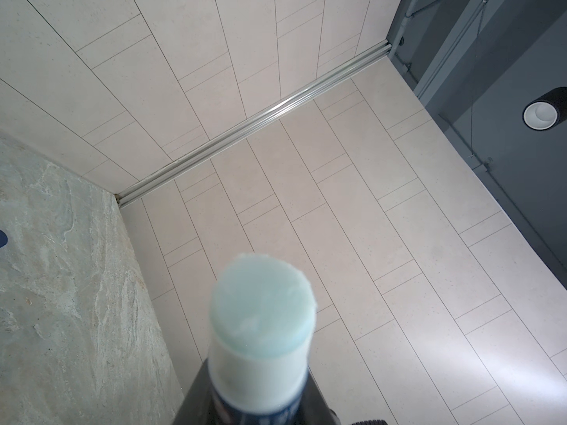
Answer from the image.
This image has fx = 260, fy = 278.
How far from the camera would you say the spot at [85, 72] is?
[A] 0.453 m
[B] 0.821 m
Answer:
[A]
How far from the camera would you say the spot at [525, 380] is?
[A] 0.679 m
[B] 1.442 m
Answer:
[A]
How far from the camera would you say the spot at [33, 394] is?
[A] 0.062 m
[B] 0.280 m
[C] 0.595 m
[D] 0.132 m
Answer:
[B]
